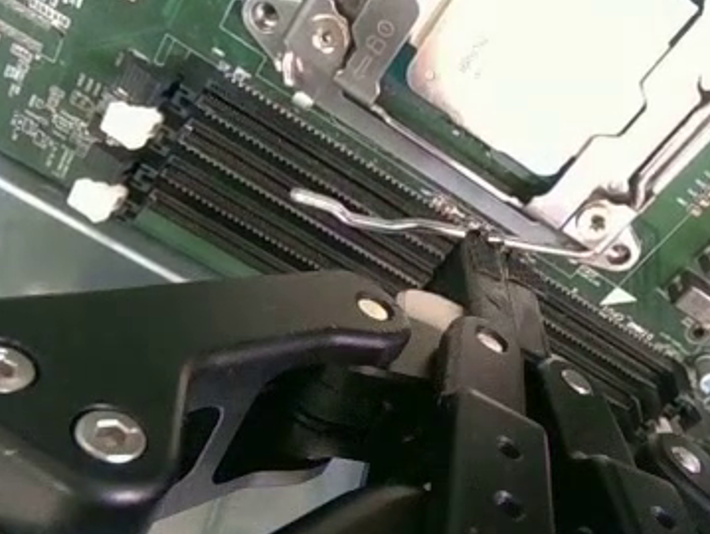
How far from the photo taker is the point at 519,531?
0.251 feet

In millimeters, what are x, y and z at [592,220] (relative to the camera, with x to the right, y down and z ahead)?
(53, -10, 172)

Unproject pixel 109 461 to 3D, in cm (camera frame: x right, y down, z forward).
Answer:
(-2.1, 1.7, 6.8)

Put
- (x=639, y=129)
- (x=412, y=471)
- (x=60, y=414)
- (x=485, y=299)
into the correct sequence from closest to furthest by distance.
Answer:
(x=60, y=414), (x=412, y=471), (x=485, y=299), (x=639, y=129)

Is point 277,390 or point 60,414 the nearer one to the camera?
point 60,414

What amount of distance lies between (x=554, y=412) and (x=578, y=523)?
0.75 inches

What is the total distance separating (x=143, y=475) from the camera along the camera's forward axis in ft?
0.225

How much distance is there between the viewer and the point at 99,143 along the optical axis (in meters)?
0.167

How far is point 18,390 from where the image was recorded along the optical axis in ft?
0.234

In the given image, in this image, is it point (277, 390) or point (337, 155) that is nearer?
point (277, 390)

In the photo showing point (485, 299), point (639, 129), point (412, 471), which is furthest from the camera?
point (639, 129)

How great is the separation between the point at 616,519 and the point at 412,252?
105 millimetres

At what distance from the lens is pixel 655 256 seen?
180 millimetres

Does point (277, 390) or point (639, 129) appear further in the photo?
point (639, 129)

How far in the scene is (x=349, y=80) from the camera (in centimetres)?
16.1

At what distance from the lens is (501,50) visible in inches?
6.02

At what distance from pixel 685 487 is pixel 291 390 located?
5.6 cm

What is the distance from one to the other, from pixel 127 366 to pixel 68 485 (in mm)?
17

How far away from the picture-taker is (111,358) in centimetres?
8.0

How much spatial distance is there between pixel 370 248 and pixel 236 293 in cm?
8.9

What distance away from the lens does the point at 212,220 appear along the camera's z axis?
187mm

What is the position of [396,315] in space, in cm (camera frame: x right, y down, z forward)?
(0.6, 0.7, 11.3)

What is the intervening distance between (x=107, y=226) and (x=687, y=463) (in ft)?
0.459
